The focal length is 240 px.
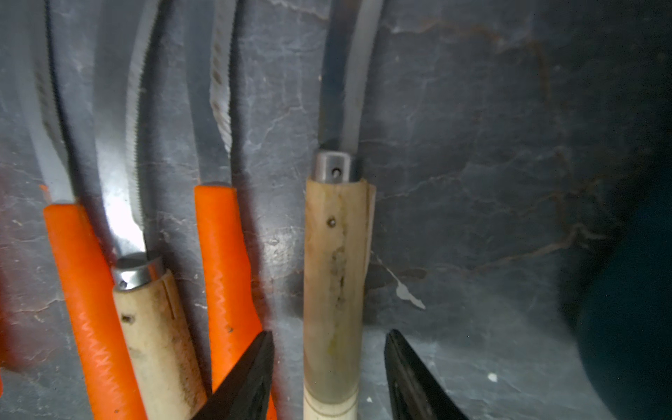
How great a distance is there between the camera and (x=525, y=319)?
0.10m

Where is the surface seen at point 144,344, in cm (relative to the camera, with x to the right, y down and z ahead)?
(-7.5, 5.1, 9.5)

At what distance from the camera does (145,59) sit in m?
0.08

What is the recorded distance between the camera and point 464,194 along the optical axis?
85mm

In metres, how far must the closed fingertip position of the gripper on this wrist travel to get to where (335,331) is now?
0.02

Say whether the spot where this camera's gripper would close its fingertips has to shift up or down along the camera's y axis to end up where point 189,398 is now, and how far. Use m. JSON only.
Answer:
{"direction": "down", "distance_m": 0.030}

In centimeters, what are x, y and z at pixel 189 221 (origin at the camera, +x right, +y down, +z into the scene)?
(-6.0, 0.5, 10.1)

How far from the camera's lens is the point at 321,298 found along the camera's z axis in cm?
7.9

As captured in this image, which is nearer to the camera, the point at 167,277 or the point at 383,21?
the point at 383,21

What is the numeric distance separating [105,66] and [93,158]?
1.47 inches

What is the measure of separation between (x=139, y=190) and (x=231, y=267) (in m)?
0.05

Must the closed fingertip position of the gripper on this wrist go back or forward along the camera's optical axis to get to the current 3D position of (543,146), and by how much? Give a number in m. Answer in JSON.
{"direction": "back", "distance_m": 0.017}

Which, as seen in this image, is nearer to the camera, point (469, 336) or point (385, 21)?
point (385, 21)

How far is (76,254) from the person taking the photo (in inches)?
3.92

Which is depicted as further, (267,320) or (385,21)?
(267,320)

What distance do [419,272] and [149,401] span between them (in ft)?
0.41

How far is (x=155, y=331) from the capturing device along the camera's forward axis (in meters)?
0.10

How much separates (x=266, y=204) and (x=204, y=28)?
5.9 centimetres

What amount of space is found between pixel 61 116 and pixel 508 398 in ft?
0.73

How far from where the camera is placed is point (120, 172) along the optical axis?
0.09m

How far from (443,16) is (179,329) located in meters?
0.15

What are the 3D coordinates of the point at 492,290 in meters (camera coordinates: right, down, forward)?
(0.065, 0.030, 0.094)

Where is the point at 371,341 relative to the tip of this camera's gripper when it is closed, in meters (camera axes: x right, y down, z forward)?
(0.018, 0.006, 0.012)

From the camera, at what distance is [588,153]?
0.253ft

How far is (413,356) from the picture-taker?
7.9 cm
